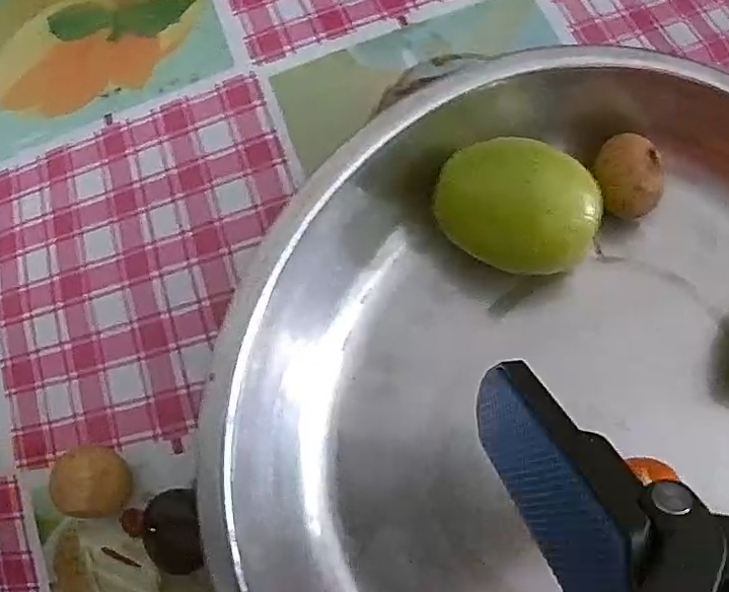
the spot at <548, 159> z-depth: 17 cm.
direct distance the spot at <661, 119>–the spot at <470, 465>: 12 cm.
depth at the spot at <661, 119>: 18 cm.
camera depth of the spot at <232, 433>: 15 cm.
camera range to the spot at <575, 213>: 17 cm.
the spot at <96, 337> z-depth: 19 cm.
